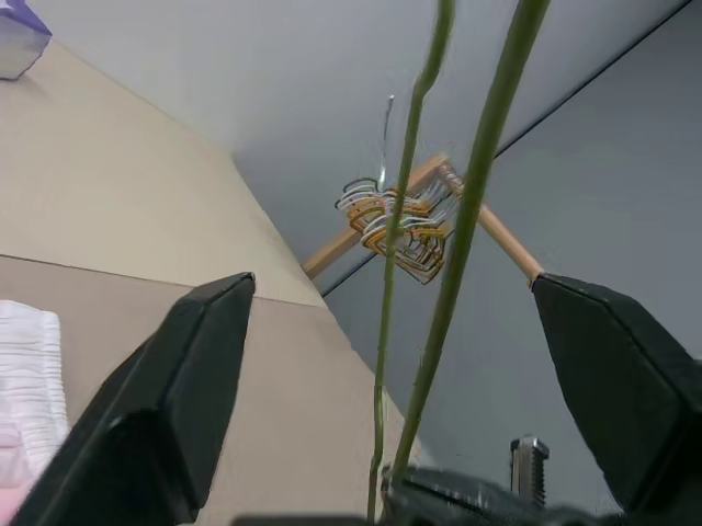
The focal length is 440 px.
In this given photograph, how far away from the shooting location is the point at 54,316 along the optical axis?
266mm

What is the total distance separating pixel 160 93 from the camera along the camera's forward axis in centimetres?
69.8

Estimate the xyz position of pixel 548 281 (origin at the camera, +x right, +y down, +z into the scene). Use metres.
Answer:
(0.046, 0.004, 0.099)

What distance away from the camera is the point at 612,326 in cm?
7.5

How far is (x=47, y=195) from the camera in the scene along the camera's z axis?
0.35 meters

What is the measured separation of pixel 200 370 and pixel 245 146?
850 mm

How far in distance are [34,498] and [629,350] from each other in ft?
0.28

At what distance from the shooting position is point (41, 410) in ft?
0.69

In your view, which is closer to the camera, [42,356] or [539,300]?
[539,300]

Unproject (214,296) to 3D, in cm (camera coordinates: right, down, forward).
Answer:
(-2.6, 0.6, 8.3)

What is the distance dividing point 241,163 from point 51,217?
576mm

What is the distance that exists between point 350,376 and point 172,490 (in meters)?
0.59

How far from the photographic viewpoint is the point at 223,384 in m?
0.08

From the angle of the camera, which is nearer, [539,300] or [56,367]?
[539,300]

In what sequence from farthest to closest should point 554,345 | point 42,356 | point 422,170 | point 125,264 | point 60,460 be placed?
point 422,170
point 125,264
point 42,356
point 554,345
point 60,460

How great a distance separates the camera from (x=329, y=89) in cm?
85.6

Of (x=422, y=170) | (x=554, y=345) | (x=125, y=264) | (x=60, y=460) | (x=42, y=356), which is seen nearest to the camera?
(x=60, y=460)

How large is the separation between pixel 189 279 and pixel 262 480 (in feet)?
0.72

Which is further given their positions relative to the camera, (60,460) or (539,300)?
(539,300)

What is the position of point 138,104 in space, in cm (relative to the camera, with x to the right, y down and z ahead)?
(-34.2, -26.2, 69.2)

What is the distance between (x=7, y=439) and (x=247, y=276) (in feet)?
0.56

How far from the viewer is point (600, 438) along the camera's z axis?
77mm

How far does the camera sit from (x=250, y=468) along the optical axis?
1.063 ft
